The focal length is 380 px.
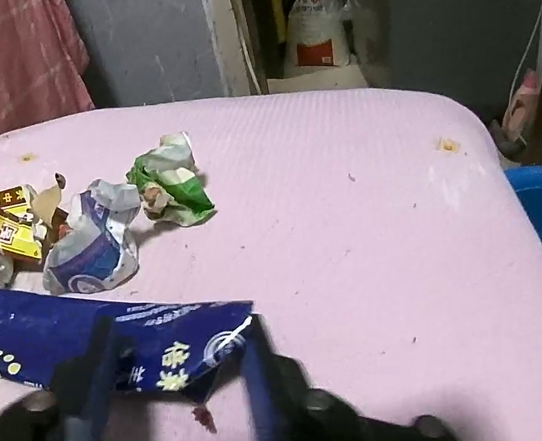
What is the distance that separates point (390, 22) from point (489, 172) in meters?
0.861

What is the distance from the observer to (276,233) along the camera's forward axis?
160mm

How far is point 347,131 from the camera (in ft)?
0.687

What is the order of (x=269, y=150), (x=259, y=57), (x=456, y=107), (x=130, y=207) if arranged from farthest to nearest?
(x=259, y=57), (x=456, y=107), (x=269, y=150), (x=130, y=207)

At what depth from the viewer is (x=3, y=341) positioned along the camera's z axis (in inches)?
4.42

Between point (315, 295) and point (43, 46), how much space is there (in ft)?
1.680

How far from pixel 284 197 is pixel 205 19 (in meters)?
0.507

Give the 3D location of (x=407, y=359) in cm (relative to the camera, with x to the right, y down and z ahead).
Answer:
(4.5, 4.2, 11.1)

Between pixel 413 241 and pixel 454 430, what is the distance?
7.4cm

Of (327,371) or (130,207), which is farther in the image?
(130,207)

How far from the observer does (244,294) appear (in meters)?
0.140

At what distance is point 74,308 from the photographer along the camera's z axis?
12.5 cm

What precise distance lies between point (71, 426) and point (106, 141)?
21.9 centimetres

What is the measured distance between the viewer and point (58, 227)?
15.9 cm

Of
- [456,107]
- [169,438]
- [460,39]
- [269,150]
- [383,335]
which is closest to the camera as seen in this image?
[169,438]

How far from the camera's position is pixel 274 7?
52.76 inches

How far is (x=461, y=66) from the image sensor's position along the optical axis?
35.98 inches

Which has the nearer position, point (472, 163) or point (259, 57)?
point (472, 163)

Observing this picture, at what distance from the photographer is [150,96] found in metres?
0.658

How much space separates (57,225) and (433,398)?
0.555 ft

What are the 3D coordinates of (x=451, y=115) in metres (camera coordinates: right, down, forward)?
(0.115, -0.063, 0.214)

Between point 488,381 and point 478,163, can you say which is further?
point 478,163

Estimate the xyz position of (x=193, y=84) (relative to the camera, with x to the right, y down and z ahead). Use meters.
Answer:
(-0.129, -0.242, 0.643)
